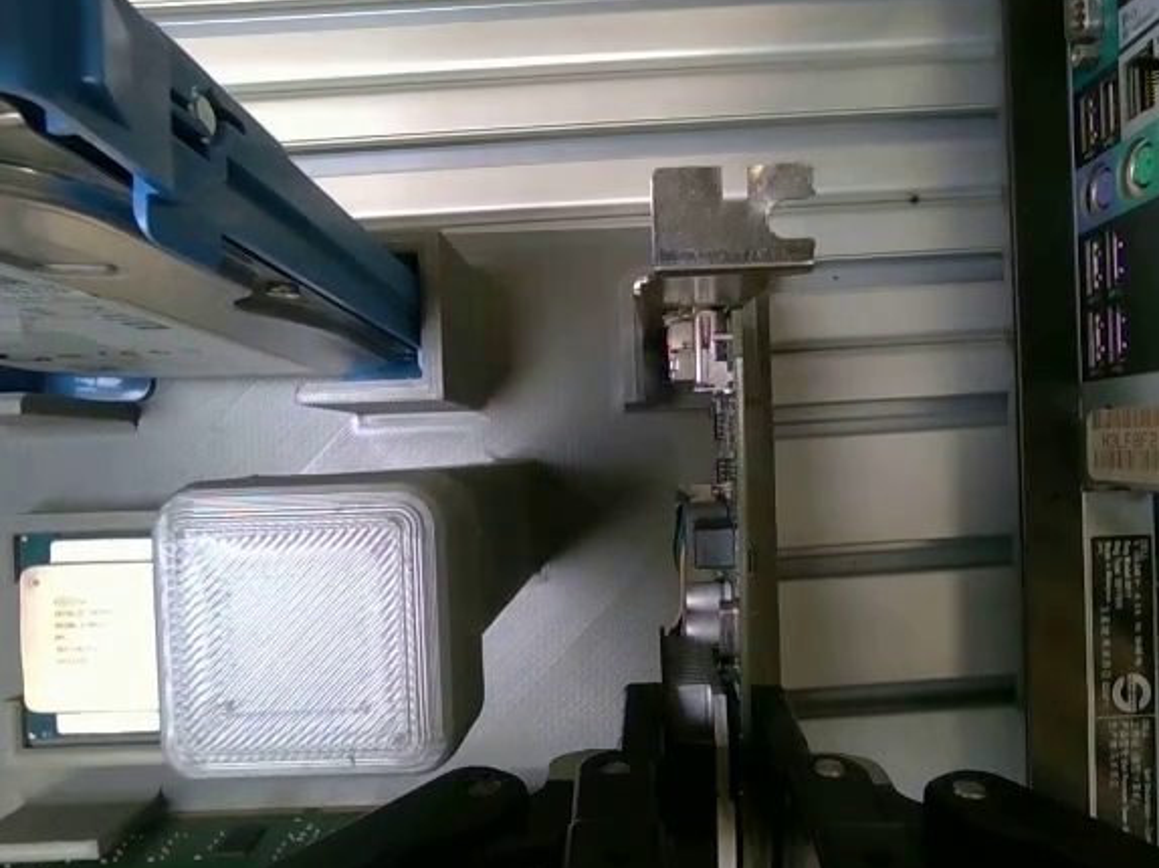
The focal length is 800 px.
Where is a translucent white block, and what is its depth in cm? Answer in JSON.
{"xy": [313, 628], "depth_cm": 7.1}
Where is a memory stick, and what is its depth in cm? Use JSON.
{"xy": [184, 844], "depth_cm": 19.8}
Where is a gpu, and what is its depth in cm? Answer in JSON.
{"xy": [752, 481], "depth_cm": 14.0}
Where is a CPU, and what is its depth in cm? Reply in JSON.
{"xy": [81, 642], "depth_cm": 19.4}
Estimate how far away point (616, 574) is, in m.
0.212
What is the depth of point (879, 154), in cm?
21.8
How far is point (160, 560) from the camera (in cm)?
7.3
